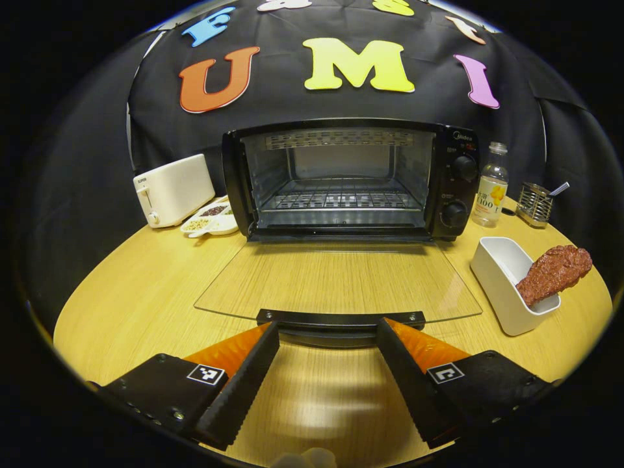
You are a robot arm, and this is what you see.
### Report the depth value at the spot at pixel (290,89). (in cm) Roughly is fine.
about 45 cm

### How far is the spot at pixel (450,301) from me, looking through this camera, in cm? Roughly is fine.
about 17 cm

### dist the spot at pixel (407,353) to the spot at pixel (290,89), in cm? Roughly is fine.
about 66 cm

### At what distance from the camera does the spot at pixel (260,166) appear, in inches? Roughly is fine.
about 11 in

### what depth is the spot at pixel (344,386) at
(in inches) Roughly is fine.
about 4 in

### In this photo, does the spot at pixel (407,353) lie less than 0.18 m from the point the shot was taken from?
yes

